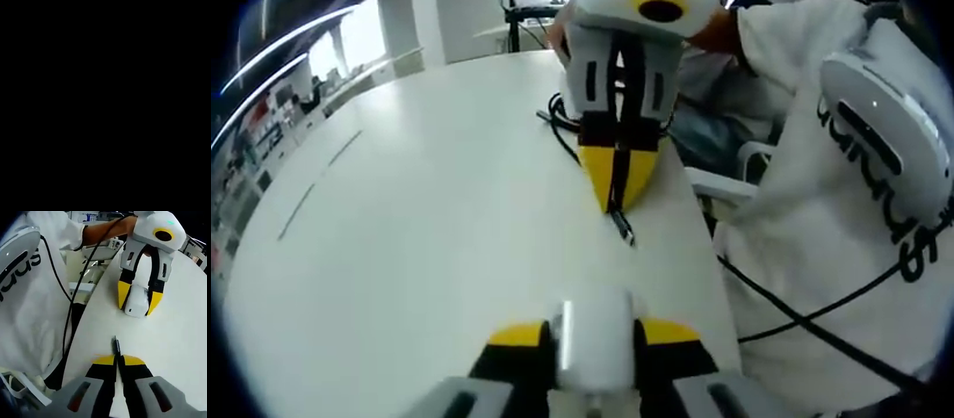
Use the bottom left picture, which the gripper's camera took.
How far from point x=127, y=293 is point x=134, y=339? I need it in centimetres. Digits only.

7.8

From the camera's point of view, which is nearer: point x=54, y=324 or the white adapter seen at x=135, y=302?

white adapter seen at x=135, y=302

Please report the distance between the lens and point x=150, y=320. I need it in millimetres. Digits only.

156

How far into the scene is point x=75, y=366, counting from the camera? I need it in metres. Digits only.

0.114

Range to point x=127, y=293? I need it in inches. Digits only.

5.7

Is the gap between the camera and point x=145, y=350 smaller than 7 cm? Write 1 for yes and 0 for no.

0

